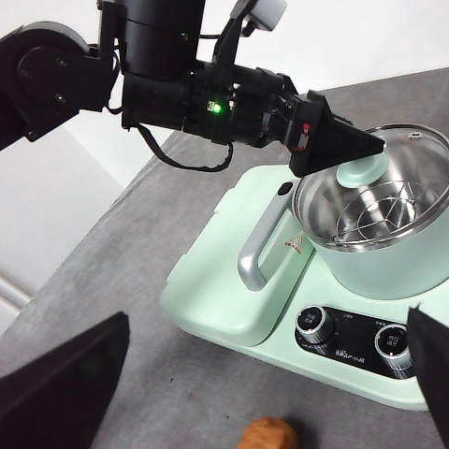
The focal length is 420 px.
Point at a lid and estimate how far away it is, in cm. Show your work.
Position in the image: (367, 217)
Opposite edges: (313, 239), (448, 141)
Size in the image = √((448 - 313)² + (239 - 141)²) = 167 px
Actual size ≈ 14.9 cm
Distance = focal length × actual size / size in the image = 420 × 14.9 / 167 = 37.5 cm
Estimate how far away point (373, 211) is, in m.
0.39
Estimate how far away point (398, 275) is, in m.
0.38
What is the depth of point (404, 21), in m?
0.69
